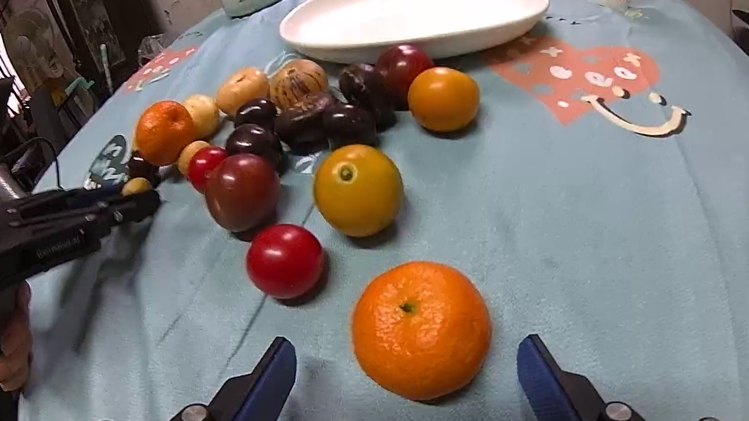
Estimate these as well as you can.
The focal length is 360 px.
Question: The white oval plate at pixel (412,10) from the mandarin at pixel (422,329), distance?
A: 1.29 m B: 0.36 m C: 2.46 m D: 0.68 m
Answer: B

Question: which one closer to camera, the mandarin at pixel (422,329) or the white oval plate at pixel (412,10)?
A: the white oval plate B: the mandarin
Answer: B

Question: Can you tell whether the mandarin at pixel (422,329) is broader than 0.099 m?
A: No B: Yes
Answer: A

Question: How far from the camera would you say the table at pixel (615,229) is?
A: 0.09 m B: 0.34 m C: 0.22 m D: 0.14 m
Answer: D

